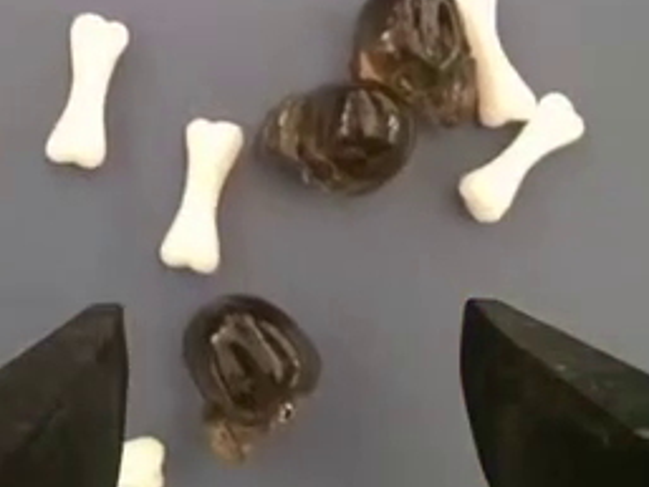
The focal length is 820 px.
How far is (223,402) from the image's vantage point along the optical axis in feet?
0.398

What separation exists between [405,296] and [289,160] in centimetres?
3.0

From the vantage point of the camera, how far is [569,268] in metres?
0.146

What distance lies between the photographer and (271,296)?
0.136 meters

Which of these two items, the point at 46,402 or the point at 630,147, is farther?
the point at 630,147

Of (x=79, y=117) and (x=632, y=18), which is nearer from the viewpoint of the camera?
(x=79, y=117)

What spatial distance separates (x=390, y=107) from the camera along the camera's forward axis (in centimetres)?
12.6

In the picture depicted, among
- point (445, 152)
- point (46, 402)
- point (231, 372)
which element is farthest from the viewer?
point (445, 152)

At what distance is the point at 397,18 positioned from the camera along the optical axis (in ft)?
0.428

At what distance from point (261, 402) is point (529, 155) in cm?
6.1

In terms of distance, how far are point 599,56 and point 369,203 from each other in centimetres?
4.9

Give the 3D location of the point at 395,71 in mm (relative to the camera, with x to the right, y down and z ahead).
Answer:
(11, -27, 130)

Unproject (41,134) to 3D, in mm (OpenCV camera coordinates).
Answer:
(-46, -18, 129)

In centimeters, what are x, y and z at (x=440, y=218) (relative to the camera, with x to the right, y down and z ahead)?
(1.9, -0.4, 14.2)

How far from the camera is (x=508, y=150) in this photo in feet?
0.466

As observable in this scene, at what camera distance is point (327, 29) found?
140 mm

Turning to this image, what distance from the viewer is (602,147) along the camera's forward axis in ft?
0.489

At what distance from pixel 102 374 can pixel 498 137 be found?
0.082 metres

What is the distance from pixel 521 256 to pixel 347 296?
0.101ft

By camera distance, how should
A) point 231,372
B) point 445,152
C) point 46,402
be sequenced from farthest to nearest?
point 445,152 → point 231,372 → point 46,402

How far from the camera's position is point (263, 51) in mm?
138

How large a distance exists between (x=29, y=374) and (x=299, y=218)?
0.064 meters
